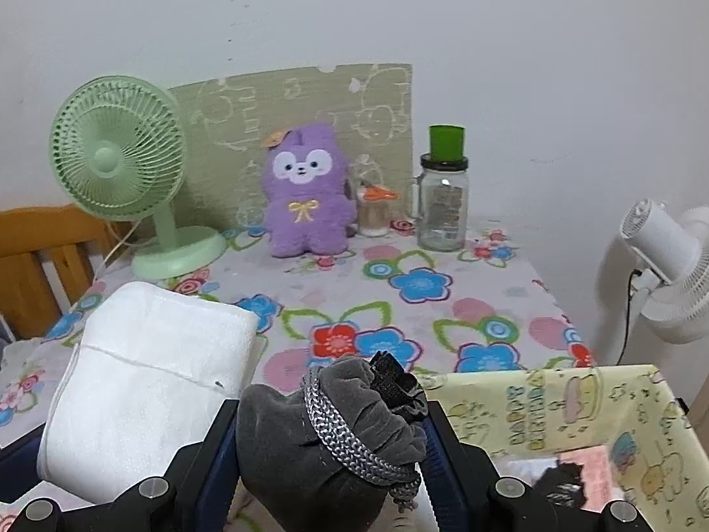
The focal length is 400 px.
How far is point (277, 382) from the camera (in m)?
0.385
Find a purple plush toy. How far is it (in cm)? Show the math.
Location: (310, 211)
Edges: (265, 193), (344, 187)
Size in pixels = √((344 − 265)² + (193 − 187)²) = 79 px
True size ≈ 12.3 cm
Depth = focal length × true size ÷ size in pixels = 400 × 12.3 ÷ 79 = 62.3 cm
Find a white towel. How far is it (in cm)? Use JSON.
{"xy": [156, 364], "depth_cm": 12.9}
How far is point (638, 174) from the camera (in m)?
0.610
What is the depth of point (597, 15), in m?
0.453
